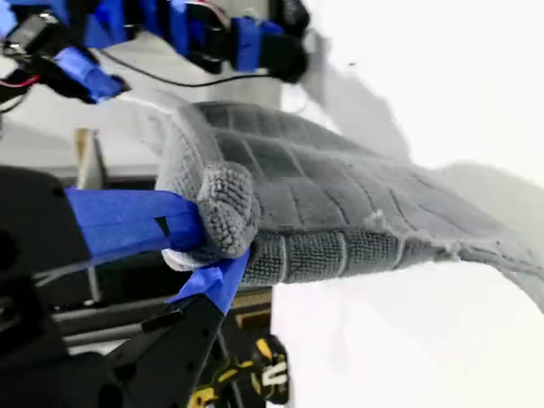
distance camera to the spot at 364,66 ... 400 mm.
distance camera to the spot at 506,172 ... 265 mm.
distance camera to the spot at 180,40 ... 455 mm.
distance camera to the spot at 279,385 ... 727 mm.
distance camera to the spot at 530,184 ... 249 mm.
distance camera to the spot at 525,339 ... 270 mm.
